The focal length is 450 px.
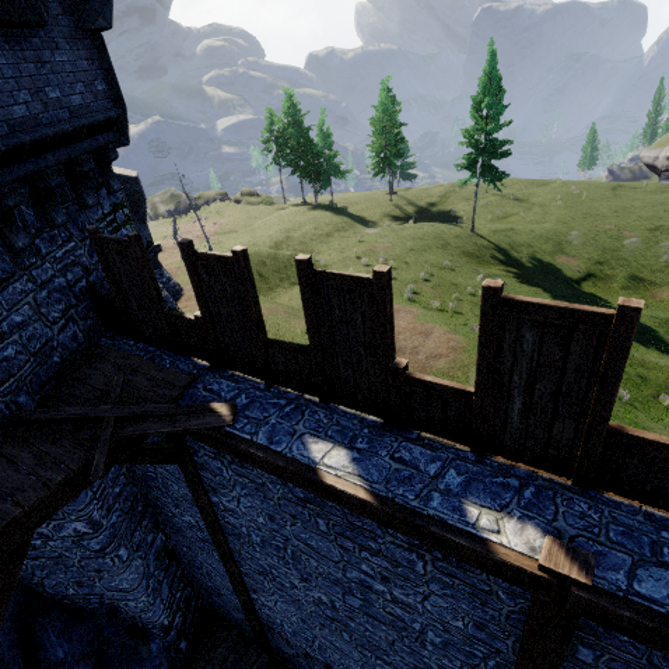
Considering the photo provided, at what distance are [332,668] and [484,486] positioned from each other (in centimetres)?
651

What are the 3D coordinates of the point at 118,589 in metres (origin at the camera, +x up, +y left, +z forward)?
(-4.93, 4.18, 8.50)

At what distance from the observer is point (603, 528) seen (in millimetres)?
4009

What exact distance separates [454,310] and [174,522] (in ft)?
78.8

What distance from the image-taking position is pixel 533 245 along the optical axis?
41.5m

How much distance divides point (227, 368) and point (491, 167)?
39463 mm

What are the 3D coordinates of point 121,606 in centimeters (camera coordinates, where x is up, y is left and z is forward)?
(-547, 430, 885)

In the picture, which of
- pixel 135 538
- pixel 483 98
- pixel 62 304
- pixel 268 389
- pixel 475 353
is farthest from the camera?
pixel 483 98

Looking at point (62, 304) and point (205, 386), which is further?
point (62, 304)

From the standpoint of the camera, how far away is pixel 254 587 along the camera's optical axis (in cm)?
848

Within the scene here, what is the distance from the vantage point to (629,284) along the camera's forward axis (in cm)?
3652

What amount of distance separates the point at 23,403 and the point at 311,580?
16.1ft

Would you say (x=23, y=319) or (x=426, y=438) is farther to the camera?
(x=23, y=319)

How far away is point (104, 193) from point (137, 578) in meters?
7.49

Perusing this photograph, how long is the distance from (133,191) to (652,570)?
2012 centimetres

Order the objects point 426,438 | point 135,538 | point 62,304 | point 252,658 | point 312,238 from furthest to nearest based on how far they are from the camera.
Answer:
1. point 312,238
2. point 252,658
3. point 135,538
4. point 62,304
5. point 426,438

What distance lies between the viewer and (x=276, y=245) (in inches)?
1687

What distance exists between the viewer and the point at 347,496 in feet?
15.5

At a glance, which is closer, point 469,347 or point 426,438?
point 426,438

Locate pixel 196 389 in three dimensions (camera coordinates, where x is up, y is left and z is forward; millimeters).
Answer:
(-812, 2013, 6494)

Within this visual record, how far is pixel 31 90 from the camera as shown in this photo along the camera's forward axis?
6.31m

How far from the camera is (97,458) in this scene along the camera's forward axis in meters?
5.25

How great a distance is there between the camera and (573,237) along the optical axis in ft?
139
